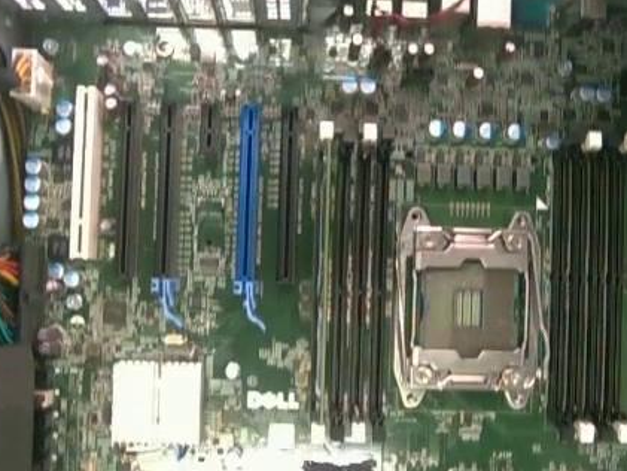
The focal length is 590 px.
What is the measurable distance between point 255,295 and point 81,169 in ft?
0.35

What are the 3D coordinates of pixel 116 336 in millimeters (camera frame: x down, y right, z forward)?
(52, -101, 298)

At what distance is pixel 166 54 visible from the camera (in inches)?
12.17

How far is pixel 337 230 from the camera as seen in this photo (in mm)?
305

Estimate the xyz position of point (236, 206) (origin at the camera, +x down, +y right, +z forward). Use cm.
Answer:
(-1.5, -4.0, 30.5)

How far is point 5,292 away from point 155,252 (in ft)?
0.24

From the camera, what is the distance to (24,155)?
0.30 m

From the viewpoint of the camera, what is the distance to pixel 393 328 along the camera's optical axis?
302 millimetres

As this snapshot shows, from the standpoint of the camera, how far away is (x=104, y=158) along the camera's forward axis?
0.30 metres

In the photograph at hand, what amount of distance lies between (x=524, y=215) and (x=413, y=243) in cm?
6.1

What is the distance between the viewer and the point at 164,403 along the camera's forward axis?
28.9 centimetres

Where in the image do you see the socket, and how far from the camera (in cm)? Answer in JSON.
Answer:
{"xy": [466, 304], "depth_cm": 30.3}

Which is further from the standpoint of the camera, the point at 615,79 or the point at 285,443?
the point at 615,79

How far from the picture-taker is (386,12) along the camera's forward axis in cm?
30.0

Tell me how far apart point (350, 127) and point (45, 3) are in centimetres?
16.2

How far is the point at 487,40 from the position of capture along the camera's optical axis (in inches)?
12.10
